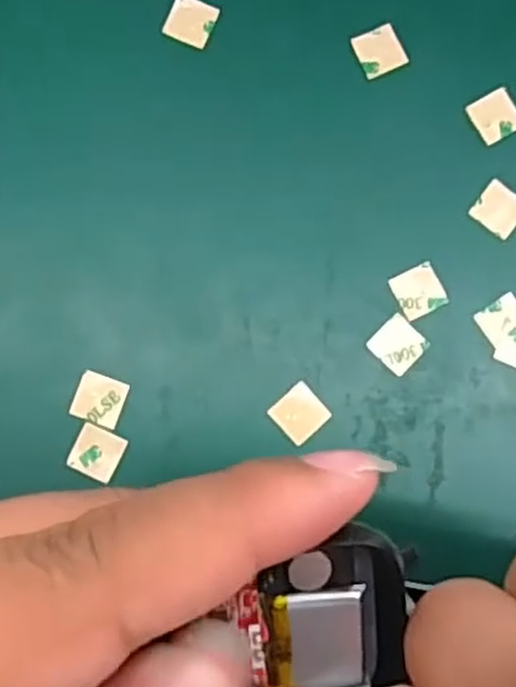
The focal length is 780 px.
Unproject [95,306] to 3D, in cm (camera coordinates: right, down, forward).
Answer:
(-5.3, -1.2, 25.2)

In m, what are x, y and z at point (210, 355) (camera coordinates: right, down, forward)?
(-0.016, 0.004, 0.254)

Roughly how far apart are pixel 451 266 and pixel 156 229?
0.322 ft

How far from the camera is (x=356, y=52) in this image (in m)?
0.268

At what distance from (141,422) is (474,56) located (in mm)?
168

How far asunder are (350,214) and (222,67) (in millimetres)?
66

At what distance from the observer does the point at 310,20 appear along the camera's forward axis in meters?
0.270

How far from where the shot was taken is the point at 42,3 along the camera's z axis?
26.3cm

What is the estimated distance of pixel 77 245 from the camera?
254mm

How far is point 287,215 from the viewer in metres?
0.261

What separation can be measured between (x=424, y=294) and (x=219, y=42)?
11.0 centimetres

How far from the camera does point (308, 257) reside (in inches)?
10.22

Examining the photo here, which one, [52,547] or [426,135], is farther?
[426,135]

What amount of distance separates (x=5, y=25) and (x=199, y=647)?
0.223 metres

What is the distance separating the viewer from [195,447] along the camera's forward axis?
252 mm

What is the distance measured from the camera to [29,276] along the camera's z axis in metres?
0.252

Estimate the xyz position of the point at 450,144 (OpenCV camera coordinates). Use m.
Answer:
(0.065, -0.067, 0.268)

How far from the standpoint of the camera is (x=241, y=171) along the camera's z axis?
0.261m

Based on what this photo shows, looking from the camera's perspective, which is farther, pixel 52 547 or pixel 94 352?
pixel 94 352

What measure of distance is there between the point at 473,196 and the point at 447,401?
0.069 meters

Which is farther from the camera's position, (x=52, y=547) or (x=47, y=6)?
(x=47, y=6)
